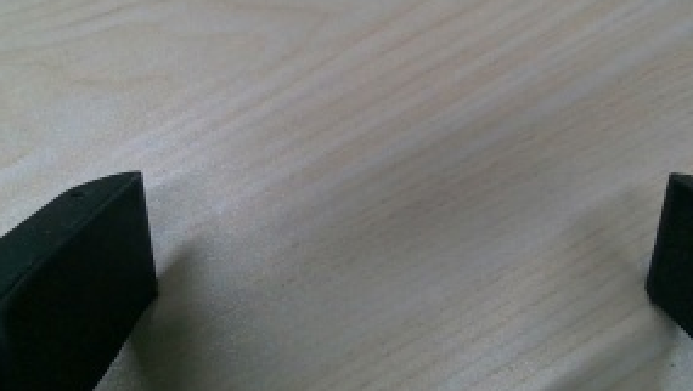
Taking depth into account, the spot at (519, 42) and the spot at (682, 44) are 5 centimetres apart.
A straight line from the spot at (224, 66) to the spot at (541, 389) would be 11 centimetres long.
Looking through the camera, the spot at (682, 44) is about 14 centimetres away.
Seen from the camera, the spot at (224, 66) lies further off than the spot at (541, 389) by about 3 centimetres.
